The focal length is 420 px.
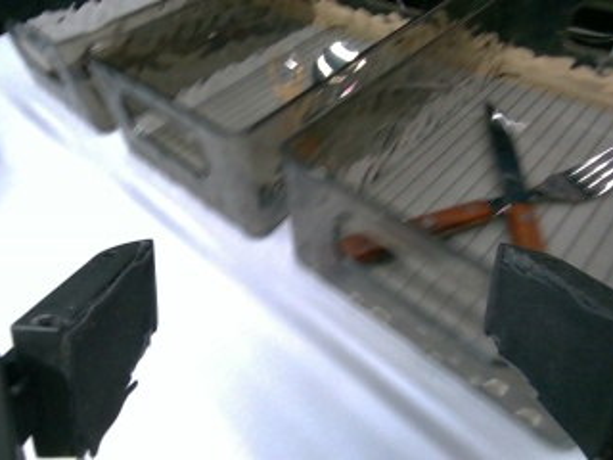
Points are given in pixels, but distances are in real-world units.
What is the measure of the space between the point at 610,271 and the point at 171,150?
25.1cm

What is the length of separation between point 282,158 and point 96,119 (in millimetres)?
220

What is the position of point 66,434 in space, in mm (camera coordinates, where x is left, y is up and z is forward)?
(36, -30, 59)

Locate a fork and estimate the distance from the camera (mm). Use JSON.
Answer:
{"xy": [612, 167], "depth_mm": 268}

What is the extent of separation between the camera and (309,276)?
0.225 m

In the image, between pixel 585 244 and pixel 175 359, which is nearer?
pixel 175 359

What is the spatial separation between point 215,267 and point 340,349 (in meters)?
0.084

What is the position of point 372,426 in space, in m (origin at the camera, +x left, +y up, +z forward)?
(-0.027, -0.082, 0.175)

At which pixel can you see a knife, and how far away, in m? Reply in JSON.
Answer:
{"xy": [510, 183], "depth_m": 0.258}

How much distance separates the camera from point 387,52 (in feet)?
0.788

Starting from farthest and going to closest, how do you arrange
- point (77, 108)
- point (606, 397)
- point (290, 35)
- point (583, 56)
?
point (290, 35)
point (77, 108)
point (583, 56)
point (606, 397)

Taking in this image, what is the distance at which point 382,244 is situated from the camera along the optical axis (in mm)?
165

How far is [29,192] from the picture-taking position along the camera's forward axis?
287 millimetres

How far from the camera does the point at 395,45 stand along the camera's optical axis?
0.243 metres

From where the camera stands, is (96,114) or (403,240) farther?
(96,114)

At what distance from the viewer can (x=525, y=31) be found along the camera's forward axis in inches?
12.63

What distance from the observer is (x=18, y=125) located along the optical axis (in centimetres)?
34.7

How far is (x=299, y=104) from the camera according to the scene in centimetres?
20.8

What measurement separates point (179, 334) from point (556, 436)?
0.167 metres
